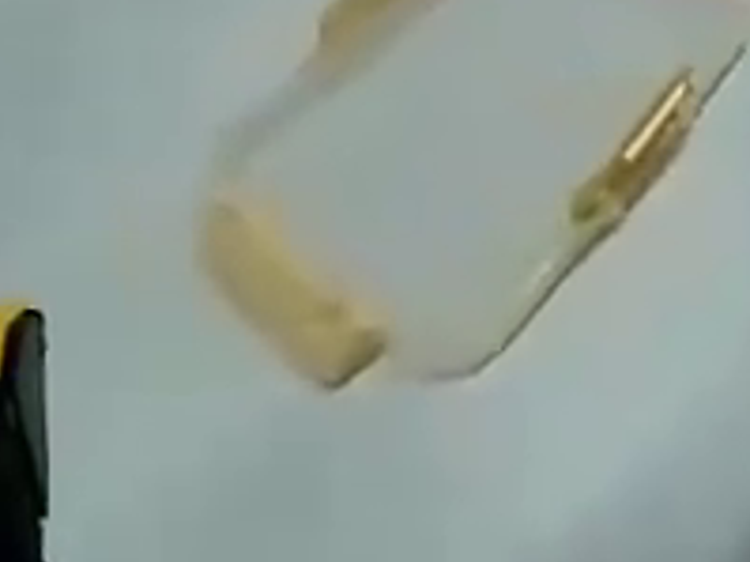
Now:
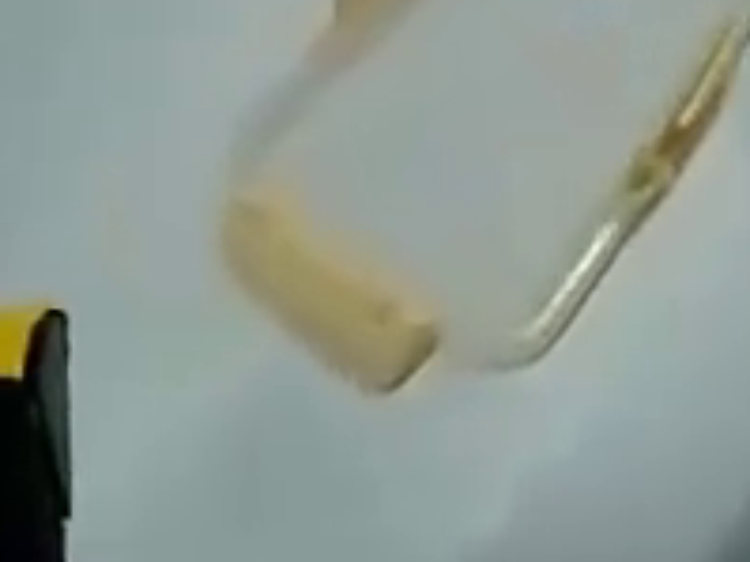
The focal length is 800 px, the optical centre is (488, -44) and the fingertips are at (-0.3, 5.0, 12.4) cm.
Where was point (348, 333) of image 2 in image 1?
[299, 331]
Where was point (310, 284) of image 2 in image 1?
[271, 284]
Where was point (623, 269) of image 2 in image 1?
[567, 293]
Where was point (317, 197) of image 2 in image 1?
[293, 206]
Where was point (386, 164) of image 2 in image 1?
[355, 180]
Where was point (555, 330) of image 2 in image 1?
[499, 345]
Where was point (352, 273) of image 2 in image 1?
[310, 277]
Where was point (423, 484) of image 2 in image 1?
[360, 479]
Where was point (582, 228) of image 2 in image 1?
[532, 252]
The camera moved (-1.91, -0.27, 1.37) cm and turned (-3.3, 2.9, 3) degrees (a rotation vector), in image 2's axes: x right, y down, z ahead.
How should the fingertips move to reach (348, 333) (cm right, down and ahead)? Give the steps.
Match in image 1: (299, 331)
Lens distortion: significant, but it mostly cancels in the depth
Corrected for the turn = (299, 331) rotated by (3.3, -2.9, -3) degrees = (280, 291)
Shift in x = 280 - 348 = -68 px
Pixels from centre = 280 - 488 = -208 px
Depth = (focal length × move right - pixels from centre × move ahead) / shift = (800 × (-1.91) - (-208) × 1.37) / (-68) = (-1528 - (-284.96)) / (-68) = -1243.04 / (-68) = 18.3 cm
Right of the camera ≈ -3.5 cm
Down from the camera ≈ 9.5 cm
Offset = (right, down, depth) - fingertips = (-3.5, 9.5, 18.3) - (-0.3, 5.0, 12.4) = (-3.2, 4.5, 5.9) cm
Between the fingers? no
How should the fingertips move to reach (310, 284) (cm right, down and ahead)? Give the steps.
Match in image 1: (271, 284)
Lens distortion: too large to triangulate
Estimated depth ≈ 19.4 cm
Right of the camera ≈ -4.7 cm
Down from the camera ≈ 8.6 cm
Offset = (right, down, depth) - fingertips = (-4.7, 8.6, 19.4) - (-0.3, 5.0, 12.4) = (-4.4, 3.6, 7.0) cm
Between the fingers? no
